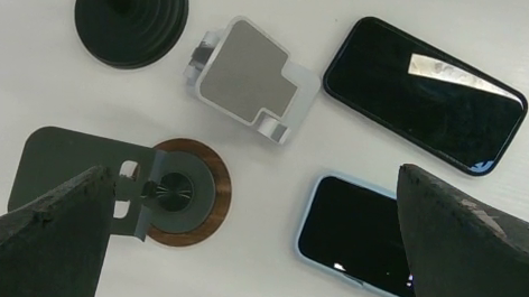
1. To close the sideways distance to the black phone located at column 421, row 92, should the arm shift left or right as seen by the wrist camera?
Right.
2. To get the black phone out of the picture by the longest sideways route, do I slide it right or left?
Left.
